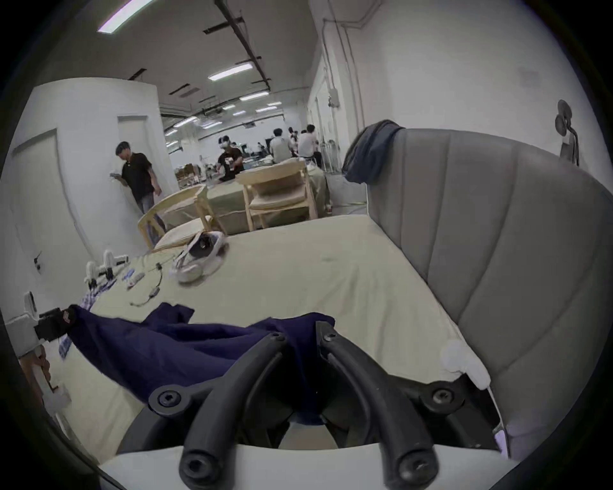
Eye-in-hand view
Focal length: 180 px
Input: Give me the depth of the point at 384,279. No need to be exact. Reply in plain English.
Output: Looking through the camera, the point at 384,279 is about 469 mm away.
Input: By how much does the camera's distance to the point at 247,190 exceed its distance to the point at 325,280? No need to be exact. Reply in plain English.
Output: The depth of the point at 247,190 exceeds that of the point at 325,280 by 939 mm.
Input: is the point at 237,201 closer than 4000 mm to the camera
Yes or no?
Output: yes
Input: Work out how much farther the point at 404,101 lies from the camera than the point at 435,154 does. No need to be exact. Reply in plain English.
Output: The range offset of the point at 404,101 beyond the point at 435,154 is 1471 mm.
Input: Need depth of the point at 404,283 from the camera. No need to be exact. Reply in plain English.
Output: The estimated depth of the point at 404,283 from the camera is 442 mm.
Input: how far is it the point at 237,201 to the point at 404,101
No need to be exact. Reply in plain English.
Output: The actual distance between the point at 237,201 and the point at 404,101 is close to 2581 mm.
